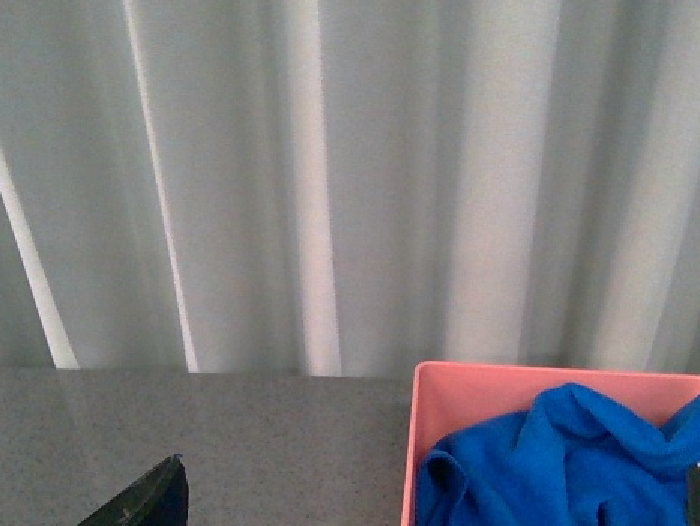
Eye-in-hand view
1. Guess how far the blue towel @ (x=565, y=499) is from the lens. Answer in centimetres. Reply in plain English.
About 42.7 centimeters.
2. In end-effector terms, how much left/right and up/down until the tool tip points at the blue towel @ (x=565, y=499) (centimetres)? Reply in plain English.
Correction is 12.6 centimeters to the right and 24.3 centimeters down.
